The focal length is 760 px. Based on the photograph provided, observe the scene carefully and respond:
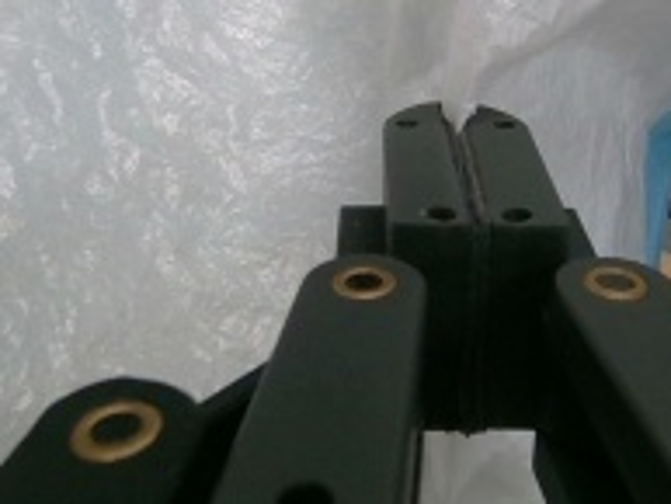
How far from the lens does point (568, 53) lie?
126mm

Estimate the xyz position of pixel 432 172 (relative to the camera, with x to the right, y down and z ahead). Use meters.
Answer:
(0.013, -0.010, 0.094)

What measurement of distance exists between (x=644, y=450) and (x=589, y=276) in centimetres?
2.3

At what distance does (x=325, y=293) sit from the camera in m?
0.075

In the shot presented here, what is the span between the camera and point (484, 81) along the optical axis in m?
0.120

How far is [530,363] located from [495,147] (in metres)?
0.030

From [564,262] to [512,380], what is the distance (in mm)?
16

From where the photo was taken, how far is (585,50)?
0.420ft

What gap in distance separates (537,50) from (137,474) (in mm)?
93

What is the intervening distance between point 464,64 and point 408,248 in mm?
50

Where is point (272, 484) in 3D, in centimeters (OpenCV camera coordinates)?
(-0.4, 1.6, 5.4)

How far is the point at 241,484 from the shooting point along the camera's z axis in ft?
0.178

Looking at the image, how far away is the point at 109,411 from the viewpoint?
0.064 metres

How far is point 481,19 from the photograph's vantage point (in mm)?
121

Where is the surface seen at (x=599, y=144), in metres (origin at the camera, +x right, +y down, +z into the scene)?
(0.049, -0.020, 0.134)

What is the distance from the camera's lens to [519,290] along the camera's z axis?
8.5 cm

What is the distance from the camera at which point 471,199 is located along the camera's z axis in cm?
8.9
